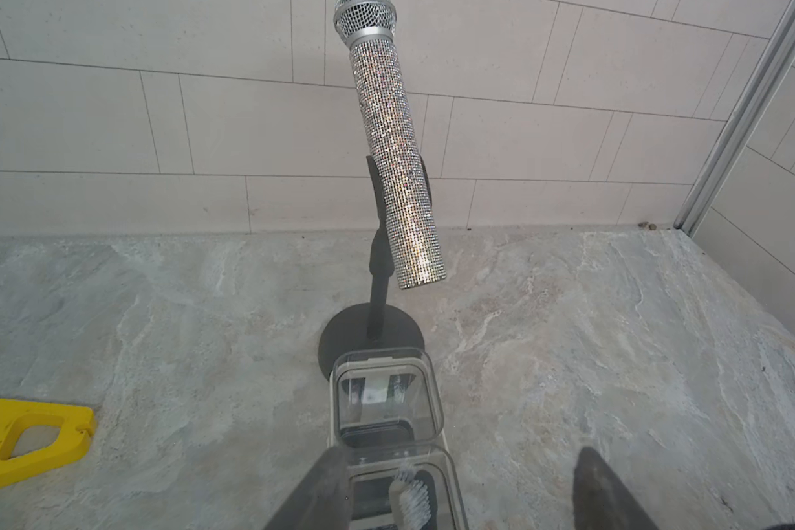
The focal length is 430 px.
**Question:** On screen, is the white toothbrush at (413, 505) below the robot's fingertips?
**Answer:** yes

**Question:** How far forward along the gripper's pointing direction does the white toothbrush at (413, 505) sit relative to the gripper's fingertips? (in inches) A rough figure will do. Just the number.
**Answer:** 2

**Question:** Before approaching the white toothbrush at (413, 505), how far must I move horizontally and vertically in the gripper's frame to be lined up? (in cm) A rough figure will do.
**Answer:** 2 to the left, 11 down

